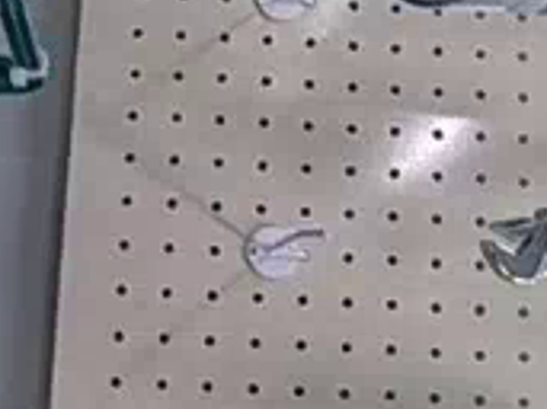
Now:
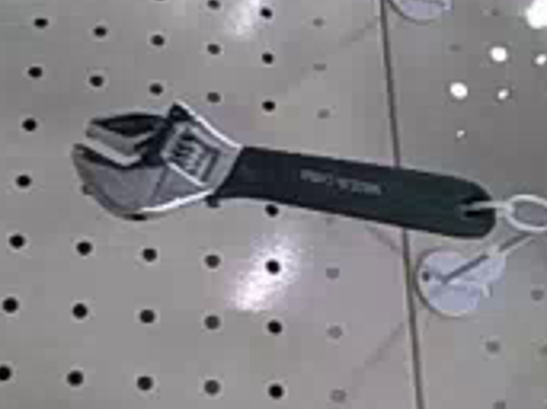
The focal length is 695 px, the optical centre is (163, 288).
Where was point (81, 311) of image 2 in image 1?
[437, 308]
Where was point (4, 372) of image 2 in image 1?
[392, 349]
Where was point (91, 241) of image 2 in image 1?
[440, 258]
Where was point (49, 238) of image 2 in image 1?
[413, 257]
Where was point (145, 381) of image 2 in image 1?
[480, 354]
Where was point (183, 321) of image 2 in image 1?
[504, 312]
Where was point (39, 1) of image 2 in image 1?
[393, 72]
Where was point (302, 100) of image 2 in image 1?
out of view
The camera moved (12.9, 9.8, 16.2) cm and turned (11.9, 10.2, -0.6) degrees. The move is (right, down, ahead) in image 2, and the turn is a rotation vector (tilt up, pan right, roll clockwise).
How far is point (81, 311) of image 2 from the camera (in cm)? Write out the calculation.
Same point in image 1: (437, 308)
Lens distortion: small
Without the rotation = (437, 308) rotated by (-11.9, -10.2, 0.6) degrees = (306, 453)
Shift in x = 306 - 81 = 225 px
Pixels from centre = 306 - 163 = 143 px
Depth = (focal length · move right - pixels from centre · move ahead) / shift = (695 · 12.9 - 143 · 16.2) / 225 = (8965.5 - 2316.6) / 225 = 6648.9 / 225 = 29.6 cm
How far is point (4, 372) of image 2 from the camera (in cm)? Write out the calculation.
Same point in image 1: (392, 349)
Lens distortion: small
Without the rotation = (392, 349) rotated by (-11.9, -10.2, 0.6) degrees = (266, 496)
Shift in x = 266 - 4 = 262 px
Pixels from centre = 266 - 163 = 103 px
Depth = (focal length · move right - pixels from centre · move ahead) / shift = (695 · 12.9 - 103 · 16.2) / 262 = (8965.5 - 1668.6) / 262 = 7296.9 / 262 = 27.9 cm
